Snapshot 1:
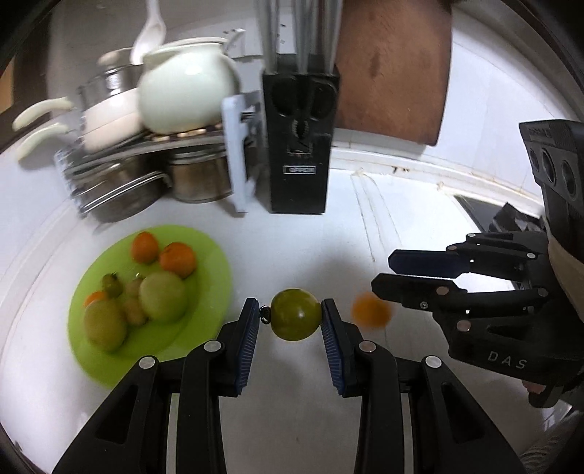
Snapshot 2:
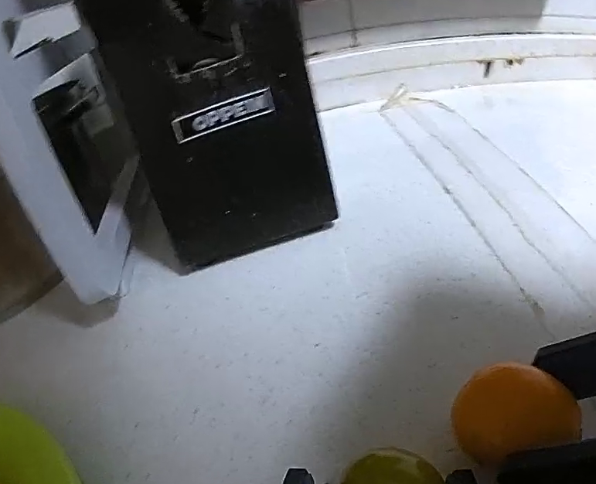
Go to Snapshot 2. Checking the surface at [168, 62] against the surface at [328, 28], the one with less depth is the surface at [168, 62].
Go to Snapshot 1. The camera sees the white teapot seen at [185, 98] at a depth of 20.0 cm.
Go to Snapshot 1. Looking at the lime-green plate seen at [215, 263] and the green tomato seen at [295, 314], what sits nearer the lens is the green tomato.
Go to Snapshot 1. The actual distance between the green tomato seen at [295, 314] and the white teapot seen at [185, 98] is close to 25.9 cm.
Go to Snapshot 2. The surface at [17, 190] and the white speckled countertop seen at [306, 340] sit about 13.1 cm from each other.
